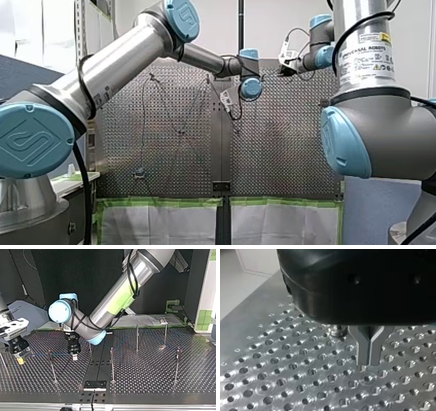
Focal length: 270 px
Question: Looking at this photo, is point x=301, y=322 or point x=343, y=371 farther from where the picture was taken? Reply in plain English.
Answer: That's point x=301, y=322.

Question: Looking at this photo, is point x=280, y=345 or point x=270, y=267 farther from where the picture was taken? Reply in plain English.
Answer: That's point x=270, y=267.

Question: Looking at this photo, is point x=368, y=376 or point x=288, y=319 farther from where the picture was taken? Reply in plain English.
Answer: That's point x=288, y=319.

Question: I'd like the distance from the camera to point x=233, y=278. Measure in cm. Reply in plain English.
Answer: Depth: 175.4 centimeters.

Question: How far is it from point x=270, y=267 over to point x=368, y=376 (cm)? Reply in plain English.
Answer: Estimated: 152.2 centimeters.

